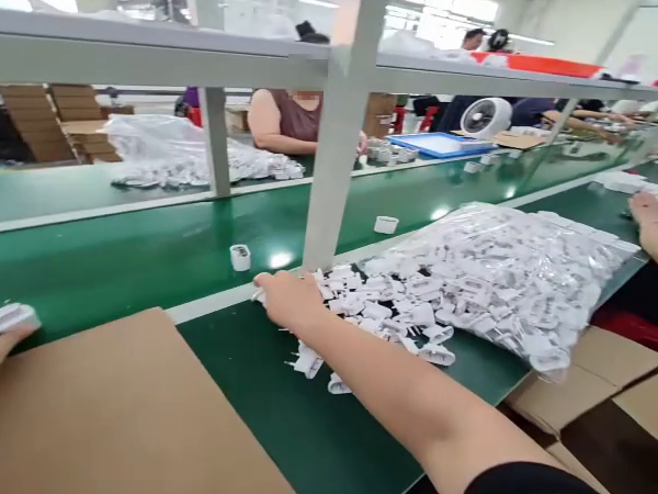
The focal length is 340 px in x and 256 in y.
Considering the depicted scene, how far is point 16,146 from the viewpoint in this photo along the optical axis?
8.483ft

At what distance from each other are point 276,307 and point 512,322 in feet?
1.115

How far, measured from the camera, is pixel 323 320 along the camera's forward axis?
0.409 metres

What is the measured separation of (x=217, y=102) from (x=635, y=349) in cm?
111.3

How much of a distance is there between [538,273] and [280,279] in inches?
15.96

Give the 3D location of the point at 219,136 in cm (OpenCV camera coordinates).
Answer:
(-24.9, -33.2, 76.0)

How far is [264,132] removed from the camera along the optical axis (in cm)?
124.5

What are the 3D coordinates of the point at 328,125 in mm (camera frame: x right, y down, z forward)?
(-1, -200, 412)

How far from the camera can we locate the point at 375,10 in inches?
12.83

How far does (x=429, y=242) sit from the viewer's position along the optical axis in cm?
65.7

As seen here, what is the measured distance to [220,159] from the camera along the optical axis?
2.651 feet

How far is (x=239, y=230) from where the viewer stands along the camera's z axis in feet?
3.246

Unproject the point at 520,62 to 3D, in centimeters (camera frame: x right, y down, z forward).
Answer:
(40.4, -51.6, 68.5)

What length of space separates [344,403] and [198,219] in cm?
84.2

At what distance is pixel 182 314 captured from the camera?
1.699ft

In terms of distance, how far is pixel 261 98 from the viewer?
3.982 feet

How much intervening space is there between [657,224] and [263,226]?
106.3 cm
